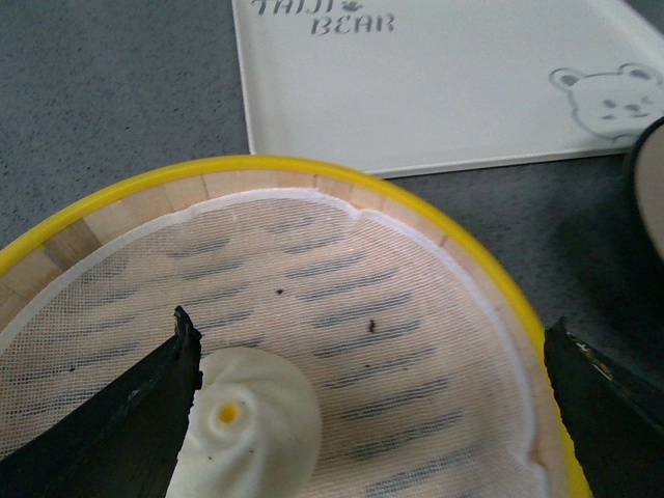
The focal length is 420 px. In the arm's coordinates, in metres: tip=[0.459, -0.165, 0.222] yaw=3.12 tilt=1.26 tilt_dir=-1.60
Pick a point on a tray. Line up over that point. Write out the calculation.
Tray: at (379, 87)
Where the gripper would land: (343, 443)
Error right in the picture: about 0.031 m
Error up in the picture: about 0.265 m
Picture right, in the arm's axes = (cos(yaw), sin(yaw)) = (cos(3.12), sin(3.12)) = (-1.000, 0.022)
Picture up, in the arm's axes = (-sin(yaw), cos(yaw)) = (-0.022, -1.000)
Move = error right * picture right + error up * picture up = 0.031 * (-1.000, 0.022) + 0.265 * (-0.022, -1.000) = (-0.037, -0.264) m
Goal = tip + move = (0.459, -0.165) + (-0.037, -0.264) = (0.422, -0.429) m
Distance to move = sqrt((-0.037)^2 + (-0.264)^2) = 0.267 m
Lined up to begin with (within 0.02 m)? 0.267 >= 0.02, so no
